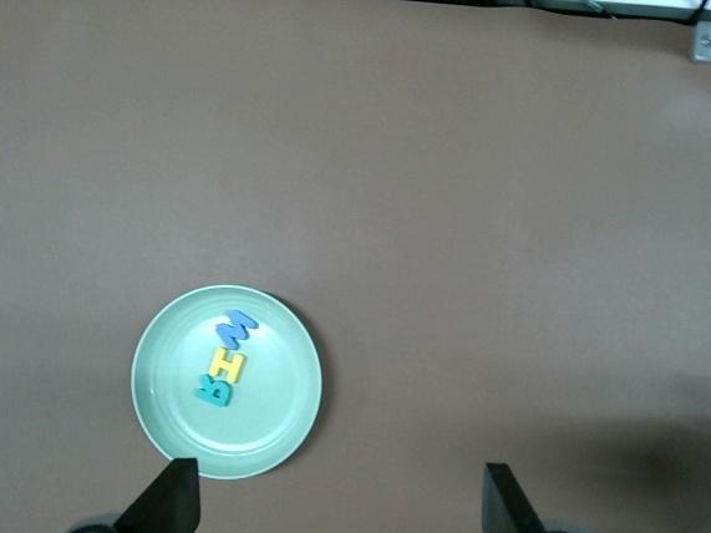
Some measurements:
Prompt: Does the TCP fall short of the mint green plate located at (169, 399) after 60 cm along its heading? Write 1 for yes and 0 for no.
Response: 0

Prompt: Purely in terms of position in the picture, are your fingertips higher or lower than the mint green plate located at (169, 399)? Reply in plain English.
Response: The fingertips are lower in the picture.

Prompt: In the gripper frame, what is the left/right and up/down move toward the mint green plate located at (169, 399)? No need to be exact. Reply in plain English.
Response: To center the mint green plate located at (169, 399) on the tool axis, the gripper moves 21 cm to the left and 7 cm down.

